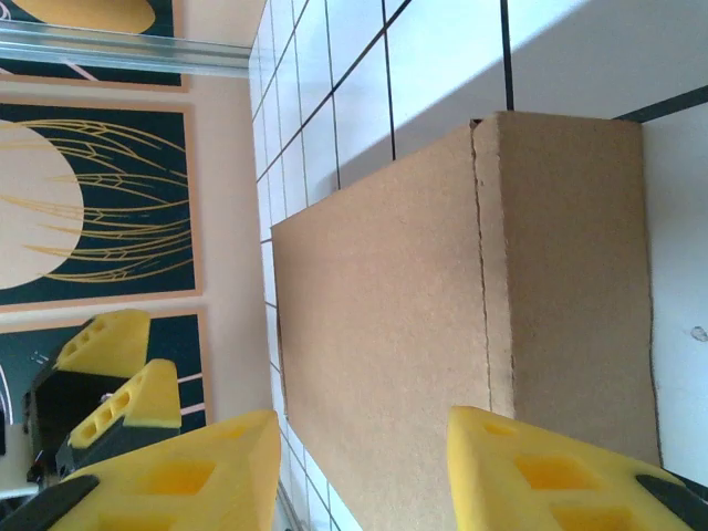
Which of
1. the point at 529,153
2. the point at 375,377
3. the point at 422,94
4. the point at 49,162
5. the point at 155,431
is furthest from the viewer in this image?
the point at 49,162

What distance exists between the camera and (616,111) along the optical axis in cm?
12.5

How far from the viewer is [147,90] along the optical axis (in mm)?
726

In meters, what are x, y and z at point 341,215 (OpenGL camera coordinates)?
(-0.006, 0.025, -0.199)

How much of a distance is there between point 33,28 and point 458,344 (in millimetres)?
815

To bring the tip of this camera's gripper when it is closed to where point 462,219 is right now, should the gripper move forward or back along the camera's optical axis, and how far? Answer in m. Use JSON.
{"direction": "forward", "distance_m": 0.020}

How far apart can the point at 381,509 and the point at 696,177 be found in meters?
0.161

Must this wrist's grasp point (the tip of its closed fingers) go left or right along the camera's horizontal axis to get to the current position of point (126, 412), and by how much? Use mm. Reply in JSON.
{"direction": "left", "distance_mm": 128}

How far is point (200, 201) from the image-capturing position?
0.750 metres

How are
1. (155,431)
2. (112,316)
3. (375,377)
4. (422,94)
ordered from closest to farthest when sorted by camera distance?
(375,377), (422,94), (155,431), (112,316)

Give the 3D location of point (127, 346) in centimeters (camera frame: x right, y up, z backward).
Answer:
(-16.1, -5.5, -30.9)

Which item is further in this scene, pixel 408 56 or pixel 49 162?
pixel 49 162

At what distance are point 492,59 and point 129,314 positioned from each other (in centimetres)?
27.2

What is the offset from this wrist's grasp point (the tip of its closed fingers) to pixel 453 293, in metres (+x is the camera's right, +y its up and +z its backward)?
(0.025, 0.028, -0.028)

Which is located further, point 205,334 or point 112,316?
point 205,334

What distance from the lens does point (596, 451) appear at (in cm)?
6.9

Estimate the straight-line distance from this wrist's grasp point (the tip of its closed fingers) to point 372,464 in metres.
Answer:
0.106

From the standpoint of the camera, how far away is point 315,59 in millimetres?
381

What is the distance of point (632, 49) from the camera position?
0.393ft

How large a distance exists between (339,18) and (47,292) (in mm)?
632

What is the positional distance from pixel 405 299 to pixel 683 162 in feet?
0.278

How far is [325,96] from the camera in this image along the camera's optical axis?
1.193 feet

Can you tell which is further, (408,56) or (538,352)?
(408,56)

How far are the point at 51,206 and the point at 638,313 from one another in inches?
31.43

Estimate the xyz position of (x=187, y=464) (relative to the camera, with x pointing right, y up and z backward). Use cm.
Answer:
(-2.7, -3.2, -7.0)

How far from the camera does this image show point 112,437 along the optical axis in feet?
0.772

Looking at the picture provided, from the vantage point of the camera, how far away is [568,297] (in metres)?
0.107
